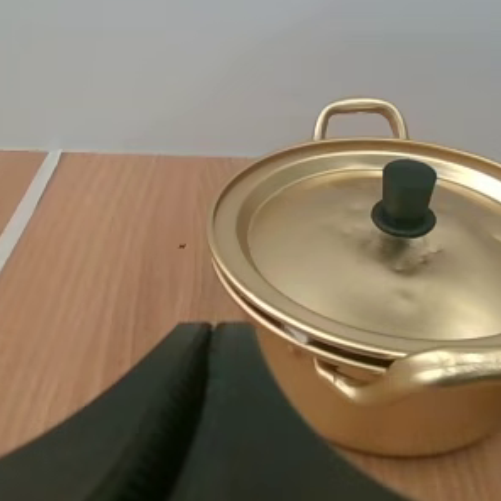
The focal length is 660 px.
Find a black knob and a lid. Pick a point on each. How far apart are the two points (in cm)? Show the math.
Black knob: pixel (403, 215), depth ~ 27.9 cm
Lid: pixel (396, 247), depth ~ 27.1 cm
Offset in the image plane ~ 1.4 cm
Depth offset = 27.9 - 27.1 = 0.8 cm
Straight-line distance = sqrt(offset in the image plane**2 + depth offset**2) = sqrt(1.4**2 + 0.8**2) = 1.6 cm
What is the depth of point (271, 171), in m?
0.330
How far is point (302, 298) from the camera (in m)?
0.250
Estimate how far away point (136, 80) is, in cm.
46.5
